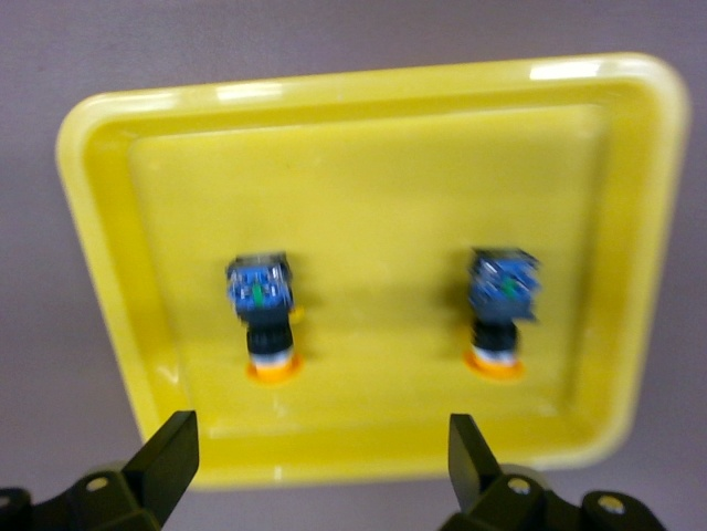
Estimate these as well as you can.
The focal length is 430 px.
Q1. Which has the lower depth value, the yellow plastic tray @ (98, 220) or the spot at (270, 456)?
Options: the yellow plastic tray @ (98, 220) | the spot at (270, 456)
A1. the yellow plastic tray @ (98, 220)

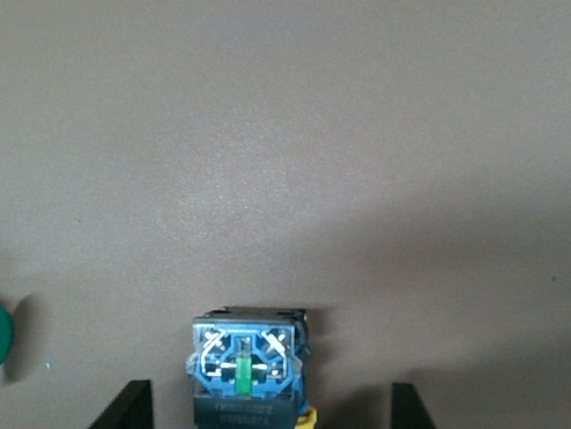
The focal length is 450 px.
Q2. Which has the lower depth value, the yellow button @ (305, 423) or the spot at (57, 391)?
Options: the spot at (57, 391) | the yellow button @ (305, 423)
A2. the yellow button @ (305, 423)

